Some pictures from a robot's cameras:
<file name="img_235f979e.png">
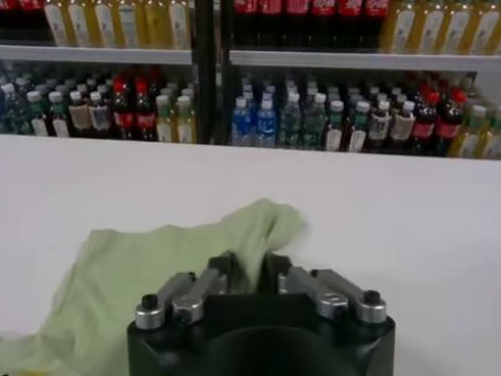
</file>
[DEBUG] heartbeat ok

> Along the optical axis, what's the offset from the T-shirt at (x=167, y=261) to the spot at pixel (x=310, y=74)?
approx. 65 centimeters
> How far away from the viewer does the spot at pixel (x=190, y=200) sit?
approx. 48 centimeters
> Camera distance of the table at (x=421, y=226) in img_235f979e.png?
approx. 46 centimeters
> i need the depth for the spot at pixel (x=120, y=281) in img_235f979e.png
approx. 36 centimeters
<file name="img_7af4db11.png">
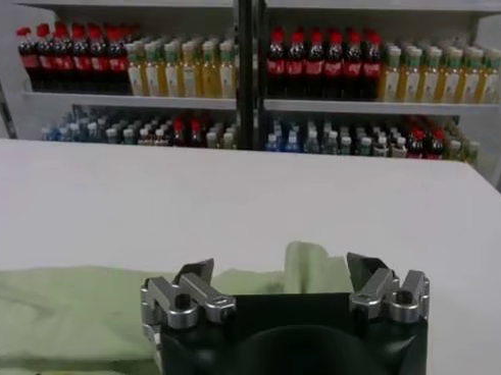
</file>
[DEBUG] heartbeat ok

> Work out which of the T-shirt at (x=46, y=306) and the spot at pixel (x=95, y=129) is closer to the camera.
the T-shirt at (x=46, y=306)
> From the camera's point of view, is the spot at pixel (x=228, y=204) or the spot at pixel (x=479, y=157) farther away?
the spot at pixel (x=479, y=157)
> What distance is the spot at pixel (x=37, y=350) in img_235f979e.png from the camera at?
approx. 30 centimeters
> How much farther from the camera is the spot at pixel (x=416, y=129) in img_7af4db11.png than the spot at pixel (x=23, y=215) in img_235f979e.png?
85 centimeters
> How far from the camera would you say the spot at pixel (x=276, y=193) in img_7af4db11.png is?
approx. 49 centimeters
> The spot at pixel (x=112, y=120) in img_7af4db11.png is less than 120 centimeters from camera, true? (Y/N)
N
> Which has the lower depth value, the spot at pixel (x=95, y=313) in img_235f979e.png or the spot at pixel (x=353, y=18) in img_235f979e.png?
the spot at pixel (x=95, y=313) in img_235f979e.png
